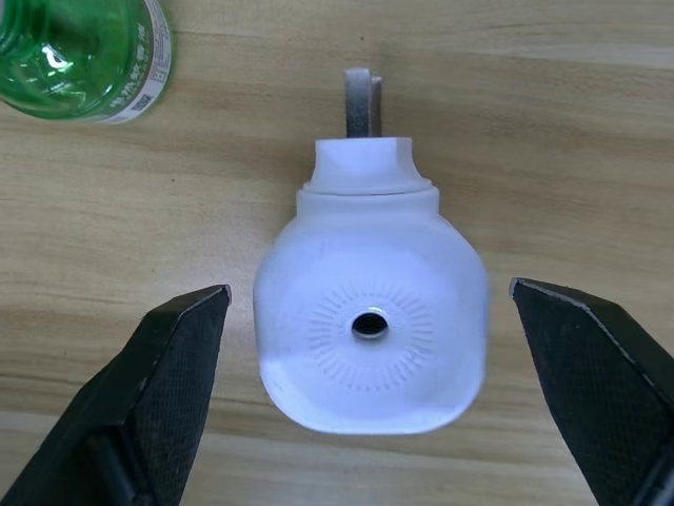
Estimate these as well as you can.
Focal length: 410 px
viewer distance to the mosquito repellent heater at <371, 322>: 4 inches
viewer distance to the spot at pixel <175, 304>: 3 inches
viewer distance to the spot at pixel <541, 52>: 5 inches
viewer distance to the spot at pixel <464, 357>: 4 inches
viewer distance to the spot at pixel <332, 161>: 4 inches
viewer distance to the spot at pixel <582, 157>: 5 inches
